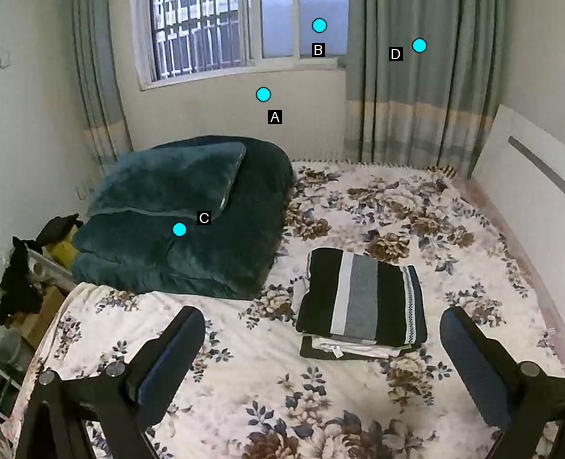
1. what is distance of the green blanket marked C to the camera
Roughly 0.873 m.
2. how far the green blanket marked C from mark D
Close to 1.327 m.
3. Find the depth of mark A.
Depth: 1.440 m.
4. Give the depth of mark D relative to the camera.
Roughly 1.061 m from the viewpoint.
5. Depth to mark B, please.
Its depth is about 1.260 m.
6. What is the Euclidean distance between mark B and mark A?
~0.501 m
